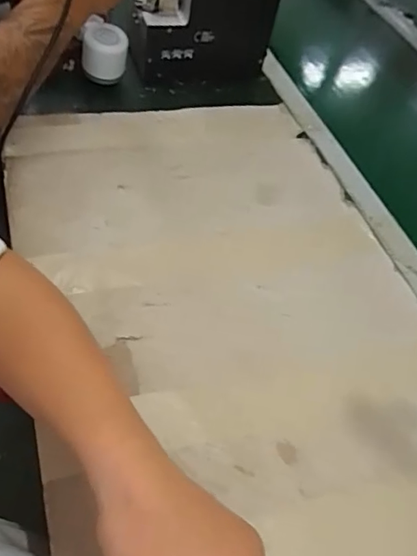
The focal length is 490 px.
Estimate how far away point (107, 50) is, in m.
0.649
